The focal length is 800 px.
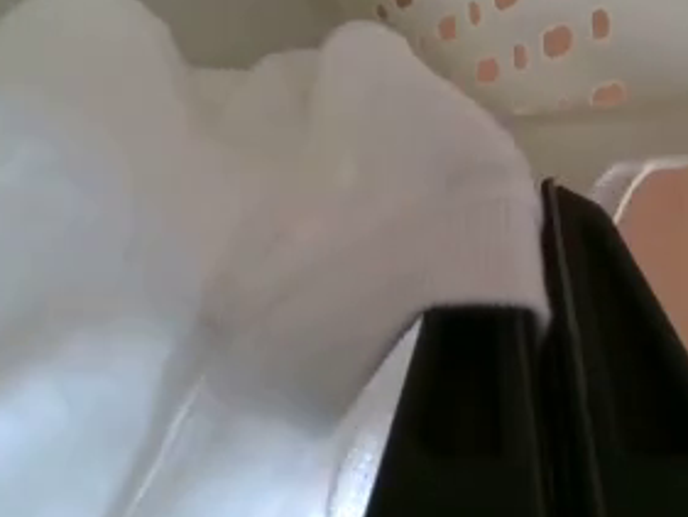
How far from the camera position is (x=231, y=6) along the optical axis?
0.549 meters

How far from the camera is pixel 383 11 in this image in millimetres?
532

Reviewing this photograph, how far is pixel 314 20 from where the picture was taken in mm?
558

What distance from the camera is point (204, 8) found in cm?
54.5

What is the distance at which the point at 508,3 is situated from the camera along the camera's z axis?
419 mm

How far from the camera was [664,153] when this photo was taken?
305 millimetres

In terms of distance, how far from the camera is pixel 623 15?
1.130 ft

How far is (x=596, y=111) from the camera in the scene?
36.4 cm

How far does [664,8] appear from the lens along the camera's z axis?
0.322 meters
